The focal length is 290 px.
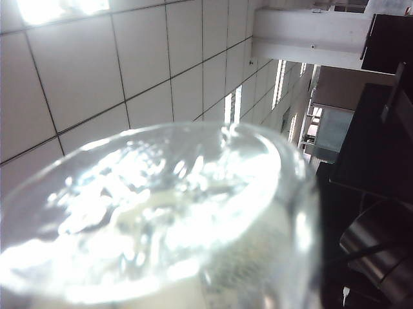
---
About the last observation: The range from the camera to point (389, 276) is 21 centimeters.
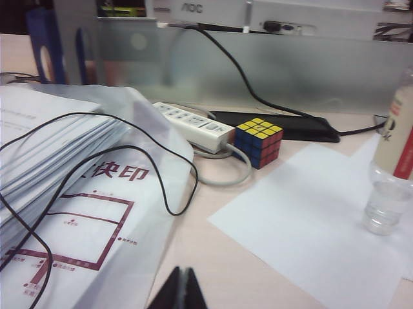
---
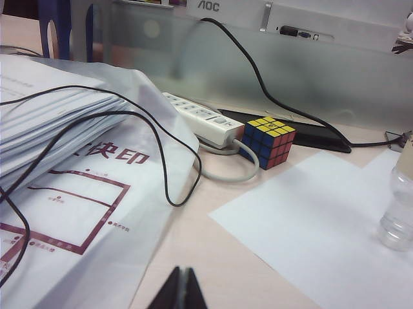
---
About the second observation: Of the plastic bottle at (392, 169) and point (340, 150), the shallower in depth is the plastic bottle at (392, 169).
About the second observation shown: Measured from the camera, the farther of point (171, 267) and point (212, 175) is point (212, 175).
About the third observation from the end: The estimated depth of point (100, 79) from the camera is 185 centimeters.
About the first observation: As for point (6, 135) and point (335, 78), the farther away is point (335, 78).
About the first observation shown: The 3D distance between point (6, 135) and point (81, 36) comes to 67 centimeters.
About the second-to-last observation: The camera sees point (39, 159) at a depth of 34 centimeters.
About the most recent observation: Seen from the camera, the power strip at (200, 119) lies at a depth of 48 centimeters.
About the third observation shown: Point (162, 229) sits 30 centimeters from the camera.
